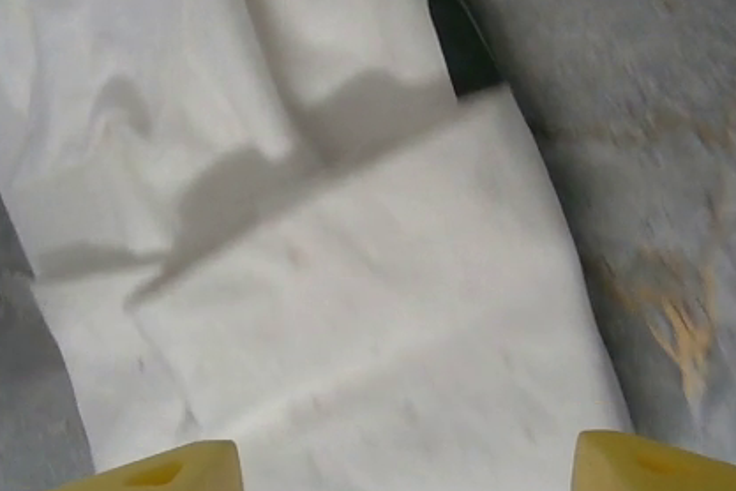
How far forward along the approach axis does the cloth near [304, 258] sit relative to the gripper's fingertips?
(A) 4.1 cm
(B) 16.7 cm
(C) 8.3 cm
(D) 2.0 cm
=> (C) 8.3 cm
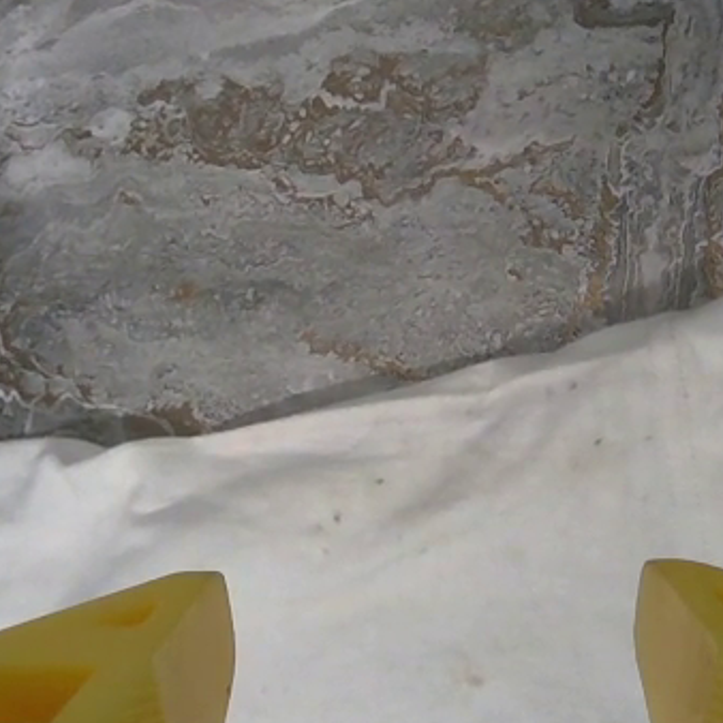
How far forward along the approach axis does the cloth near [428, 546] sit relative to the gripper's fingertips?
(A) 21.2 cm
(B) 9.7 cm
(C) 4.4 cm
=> (B) 9.7 cm
